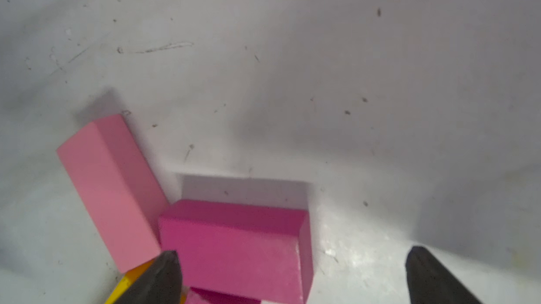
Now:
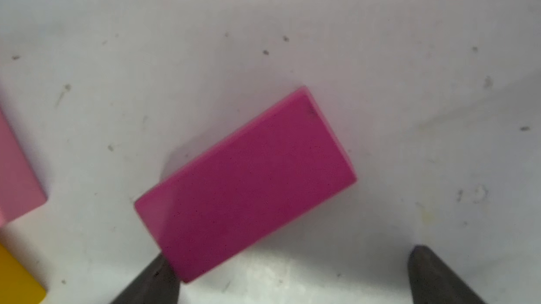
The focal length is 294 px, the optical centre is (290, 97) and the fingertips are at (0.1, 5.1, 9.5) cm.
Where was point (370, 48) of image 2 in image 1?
[448, 103]
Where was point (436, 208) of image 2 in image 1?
[530, 255]
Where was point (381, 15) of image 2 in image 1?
[457, 72]
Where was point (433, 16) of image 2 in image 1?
[514, 69]
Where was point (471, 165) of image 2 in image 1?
out of view
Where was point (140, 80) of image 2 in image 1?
[245, 139]
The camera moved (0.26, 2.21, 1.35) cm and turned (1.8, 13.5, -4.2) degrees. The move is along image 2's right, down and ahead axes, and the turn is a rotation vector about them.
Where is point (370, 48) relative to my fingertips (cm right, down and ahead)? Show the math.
Same point in image 1: (448, 103)
Lens distortion: small
Without the rotation = (448, 103) rotated by (-1.8, -13.5, 4.2) degrees = (367, 119)
Parallax in y = 119 - 48 = 71 px
Pixels from centre = 119 - 97 = 22 px
Depth = (focal length * move down - pixels from centre * move ahead) / parallax = (294 * 2.21 - 22 * 1.35) / 71 = (649.74 - 29.7) / 71 = 620.04 / 71 = 8.7 cm
Right of the camera = (x - centre x) * depth / focal length = (370 - 290) * 8.7 / 294 = 2.4 cm
Down from the camera = (y - centre y) * depth / focal length = (48 - 97) * 8.7 / 294 = -1.4 cm
From the fingertips = (right, down, depth) - fingertips = (2.4, -1.4, 8.7) - (0.1, 5.1, 9.5) = (2.3, -6.5, -0.8) cm
Between the fingers? no
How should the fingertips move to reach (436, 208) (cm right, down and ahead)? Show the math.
Same point in image 1: (530, 255)
Lens distortion: small
Without the rotation = (530, 255) rotated by (-1.8, -13.5, 4.2) degrees = (424, 257)
Parallax in y = 257 - 208 = 49 px
Pixels from centre = 257 - 97 = 160 px
Depth = (focal length * move down - pixels from centre * move ahead) / parallax = (294 * 2.21 - 160 * 1.35) / 49 = (649.74 - 216) / 49 = 433.74 / 49 = 8.9 cm
Right of the camera ≈ 4.4 cm
Down from the camera ≈ 3.1 cm
From the fingertips = (right, down, depth) - fingertips = (4.4, 3.1, 8.9) - (0.1, 5.1, 9.5) = (4.3, -2.0, -0.6) cm
Between the fingers? no
